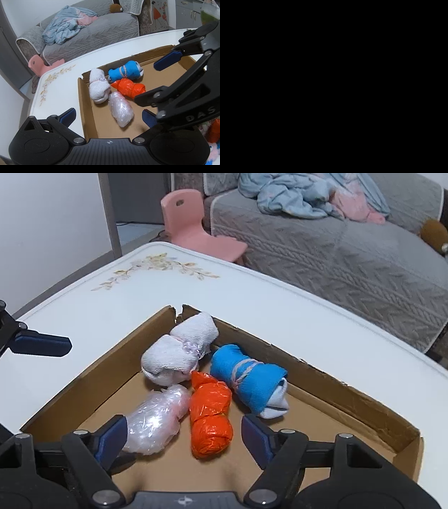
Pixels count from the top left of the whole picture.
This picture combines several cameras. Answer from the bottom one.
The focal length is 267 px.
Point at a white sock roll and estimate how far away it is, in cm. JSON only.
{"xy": [179, 350], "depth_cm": 26.2}
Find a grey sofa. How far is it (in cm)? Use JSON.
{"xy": [347, 258], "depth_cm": 82.9}
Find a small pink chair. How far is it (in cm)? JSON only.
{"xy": [190, 222], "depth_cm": 106.1}
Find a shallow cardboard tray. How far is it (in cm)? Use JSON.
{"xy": [347, 394], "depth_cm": 23.0}
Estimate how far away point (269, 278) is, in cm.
43.8
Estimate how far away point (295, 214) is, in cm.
88.5
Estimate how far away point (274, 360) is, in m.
0.27
